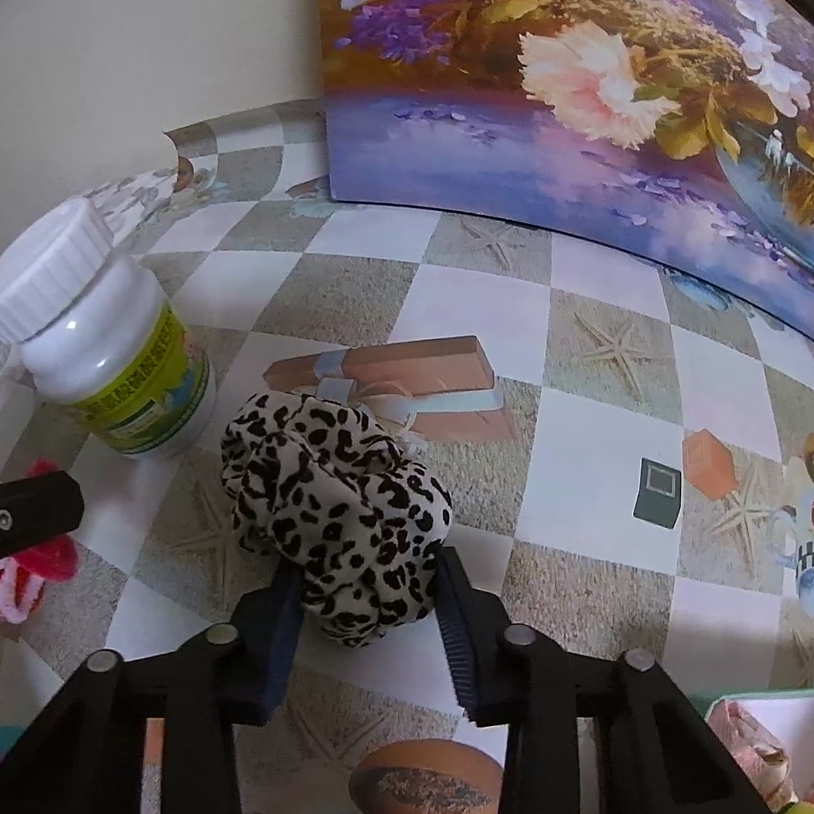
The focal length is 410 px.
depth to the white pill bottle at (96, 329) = 10 cm
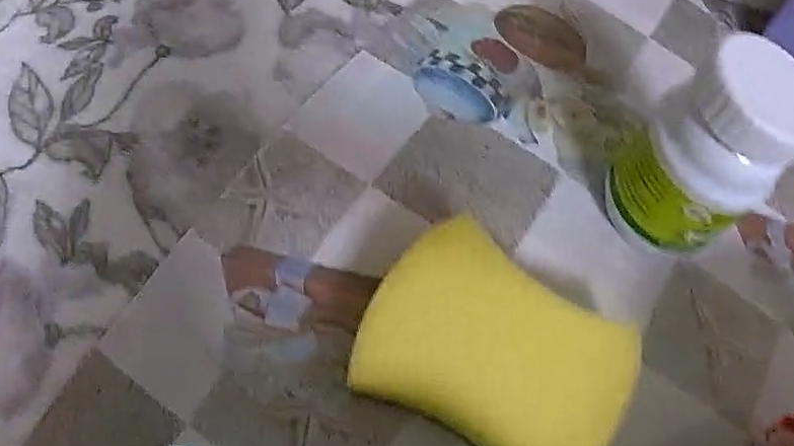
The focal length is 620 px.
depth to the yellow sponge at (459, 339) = 21 cm
